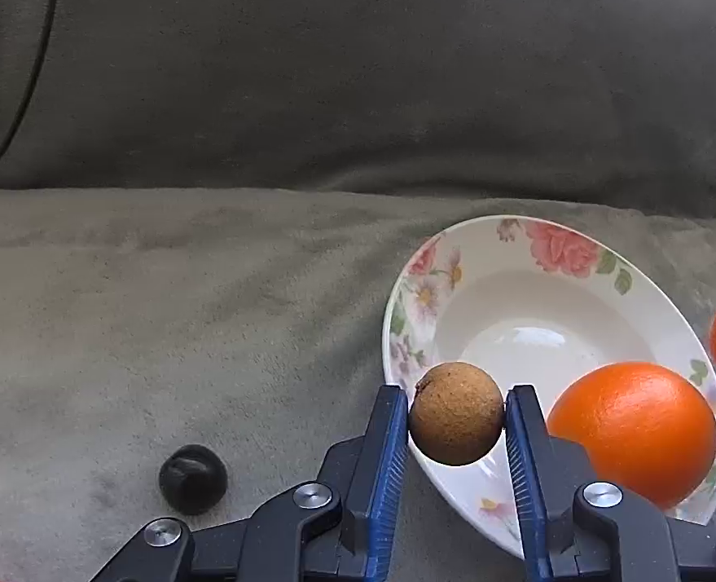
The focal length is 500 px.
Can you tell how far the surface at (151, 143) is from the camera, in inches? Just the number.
9.5
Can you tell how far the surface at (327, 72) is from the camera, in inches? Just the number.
9.2
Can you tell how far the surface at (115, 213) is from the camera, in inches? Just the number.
8.7
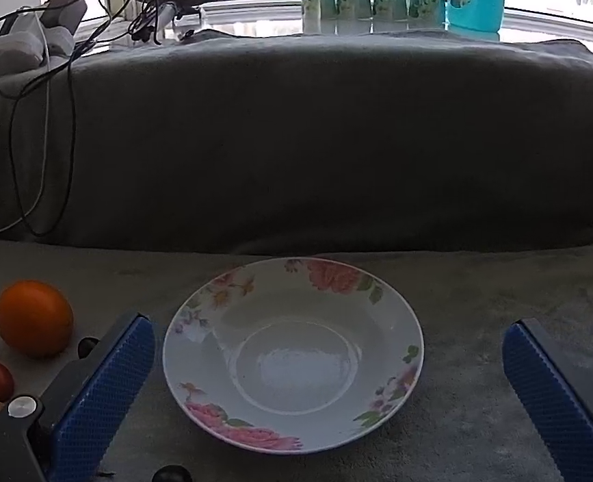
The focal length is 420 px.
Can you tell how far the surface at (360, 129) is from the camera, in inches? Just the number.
14.4
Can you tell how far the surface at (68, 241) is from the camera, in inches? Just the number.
18.0
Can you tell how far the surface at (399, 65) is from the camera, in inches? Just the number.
13.1
